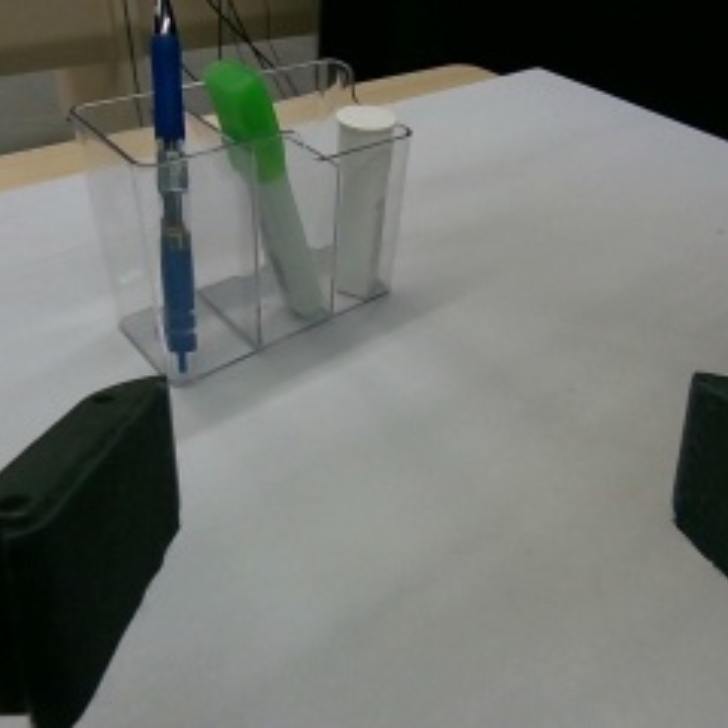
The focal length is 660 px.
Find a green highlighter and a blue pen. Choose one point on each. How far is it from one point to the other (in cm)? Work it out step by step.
Green highlighter: at (235, 83), depth ≈ 23.2 cm
Blue pen: at (165, 53), depth ≈ 25.2 cm
Difference across the image ≈ 3.7 cm
Depth difference = 25.2 − 23.2 = 2.0 cm
Total distance = √(difference across the image² + depth difference²) = √(3.7² + 2.0²) = 4.2 cm
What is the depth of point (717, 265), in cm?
39.8
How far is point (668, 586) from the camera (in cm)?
22.9
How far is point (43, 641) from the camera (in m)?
0.07
